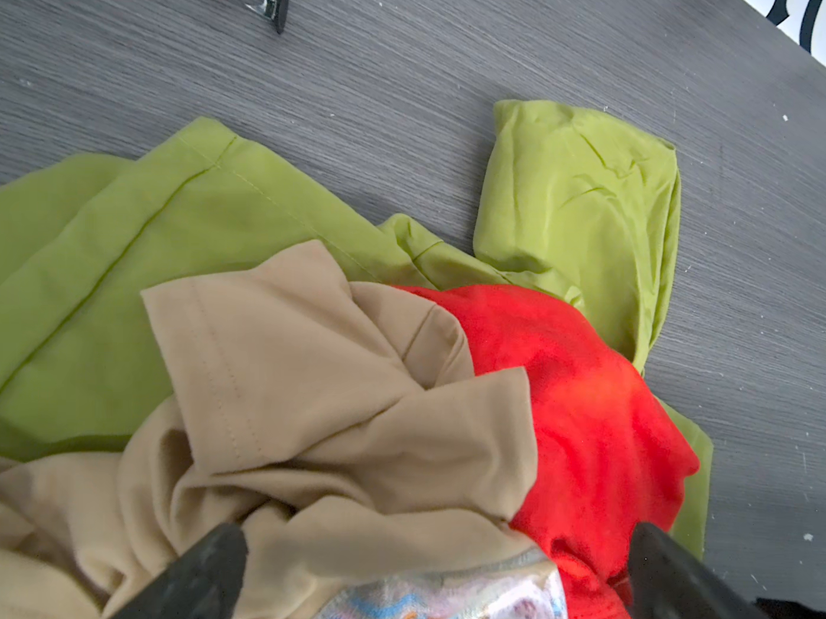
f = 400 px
Test item: indicate whether the red cloth seen at (618,459) is located left or right of the gripper.
Answer:
right
which direction should the robot hand go, and how much, to face the beige cloth seen at (331,432) straight on
Answer:
left by 0.030 meters, up by 0.003 meters
Robot, how far forward along the gripper's pointing direction is the red cloth seen at (618,459) from your fingertips?
Answer:
0.074 meters
